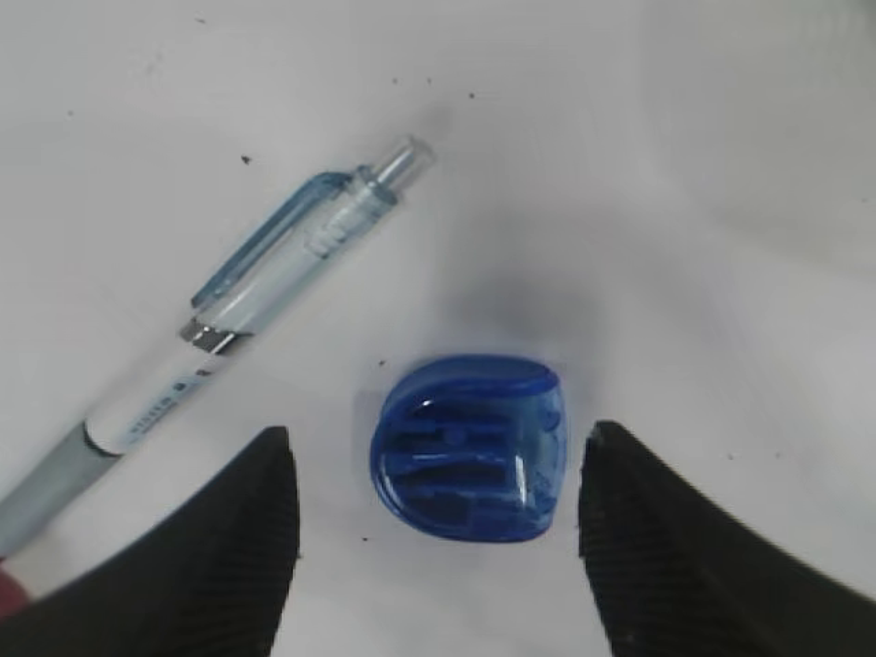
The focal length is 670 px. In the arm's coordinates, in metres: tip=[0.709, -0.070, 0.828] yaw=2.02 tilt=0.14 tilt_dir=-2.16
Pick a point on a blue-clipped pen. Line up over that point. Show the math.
Blue-clipped pen: pixel (234, 315)
Going straight down, the gripper lands at: (438, 405)
Gap right in the image ≈ -0.044 m
Gap up in the image ≈ 0.015 m
Image right, in the arm's axes = (cos(yaw), sin(yaw)) = (cos(2.02), sin(2.02)) = (-0.434, 0.901)
Image up, in the arm's axes = (-sin(yaw), cos(yaw)) = (-0.901, -0.434)
Move = gap right × image right + gap up × image up = -0.044 × (-0.434, 0.901) + 0.015 × (-0.901, -0.434) = (0.006, -0.046) m
Goal = tip + move = (0.709, -0.070) + (0.006, -0.046) = (0.715, -0.116) m
Distance to move = √(0.006² + (-0.046)²) = 0.046 m
Already lined up (within 0.02 m)? 0.046 ≥ 0.02, so no
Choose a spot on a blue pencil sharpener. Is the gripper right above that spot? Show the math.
Blue pencil sharpener: pixel (468, 449)
Going straight down, the gripper lands at: (438, 405)
Gap right in the image ≈ 0.007 m
Gap up in the image ≈ -0.009 m
Image right, in the arm's axes = (cos(yaw), sin(yaw)) = (cos(2.02), sin(2.02)) = (-0.434, 0.901)
Image up, in the arm's axes = (-sin(yaw), cos(yaw)) = (-0.901, -0.434)
Move = gap right × image right + gap up × image up = 0.007 × (-0.434, 0.901) + (-0.009) × (-0.901, -0.434) = (0.005, 0.010) m
Goal = tip + move = (0.709, -0.070) + (0.005, 0.010) = (0.714, -0.060) m
Distance to move = √(0.005² + 0.010²) = 0.011 m
Lined up (within 0.02 m)? 0.011 < 0.02, so yes
